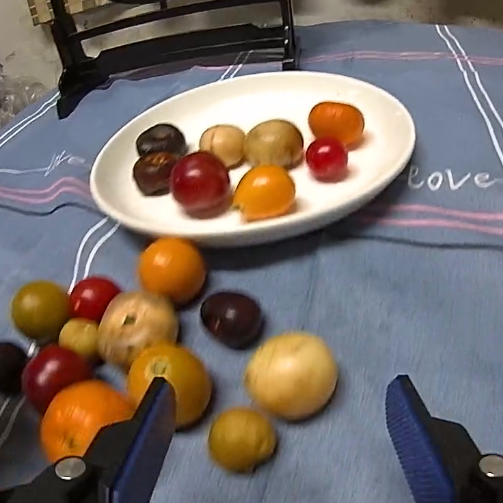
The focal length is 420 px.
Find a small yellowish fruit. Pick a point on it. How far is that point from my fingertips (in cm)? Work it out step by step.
Where the fingertips would meet: pixel (287, 394), depth: about 12.9 cm
Small yellowish fruit: pixel (241, 439), depth: about 15.7 cm
Forward = object depth - fingertip depth = 15.7 - 12.9 = 2.8 cm
Right of the fingertips: about -1.8 cm
Down from the fingertips: about 2.7 cm
Distance = sqrt(forward^2 + right^2 + down^2) = sqrt(2.8^2 + (-1.8)^2 + 2.7^2) = 4.3 cm
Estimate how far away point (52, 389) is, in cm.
17.2
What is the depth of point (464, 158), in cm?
29.9
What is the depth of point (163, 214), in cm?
29.3
